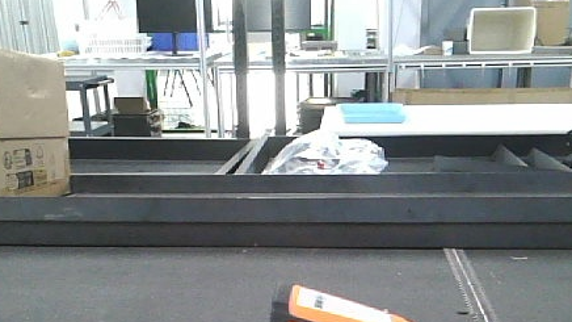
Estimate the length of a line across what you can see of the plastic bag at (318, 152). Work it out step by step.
Physical span ≈ 26.8 cm
Endpoints: (281, 152), (382, 152)
Span in the image = 382 - 281 = 101 px
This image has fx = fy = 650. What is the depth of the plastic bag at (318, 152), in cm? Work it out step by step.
Distance = focal length × physical span / span in the image = 650 × 26.8 / 101 = 172.5 cm
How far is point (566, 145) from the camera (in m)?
1.83
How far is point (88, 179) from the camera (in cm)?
123.6
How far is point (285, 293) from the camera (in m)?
0.37
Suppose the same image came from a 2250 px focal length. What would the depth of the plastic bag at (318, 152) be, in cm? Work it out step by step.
Distance = focal length × physical span / span in the image = 2250 × 26.8 / 101 = 597.0 cm
